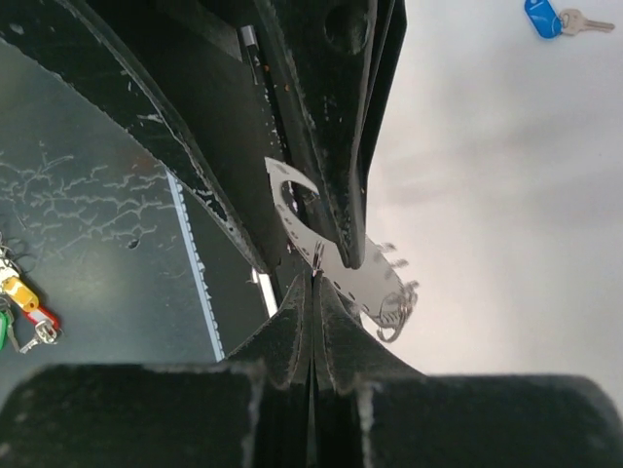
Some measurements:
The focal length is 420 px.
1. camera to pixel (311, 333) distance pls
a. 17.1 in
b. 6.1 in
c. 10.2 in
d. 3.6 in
d
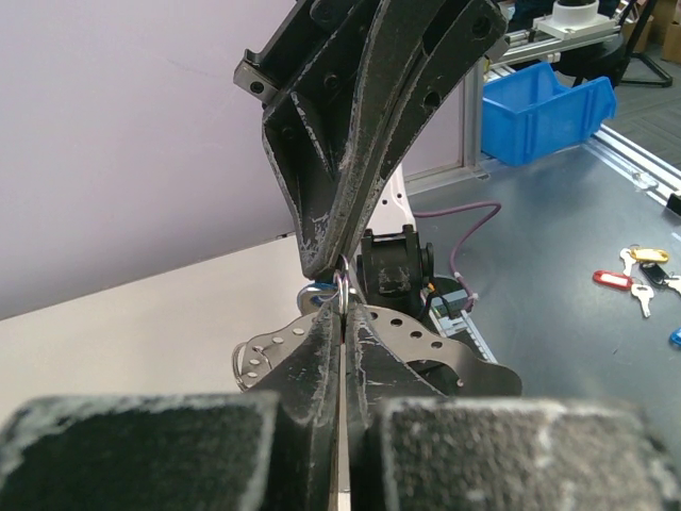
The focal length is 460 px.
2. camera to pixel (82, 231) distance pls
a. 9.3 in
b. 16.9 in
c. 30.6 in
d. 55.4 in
c
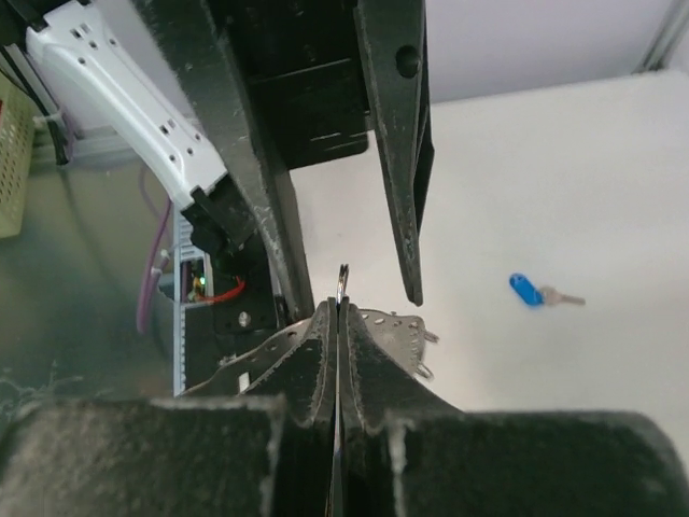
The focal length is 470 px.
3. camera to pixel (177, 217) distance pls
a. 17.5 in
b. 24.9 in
b
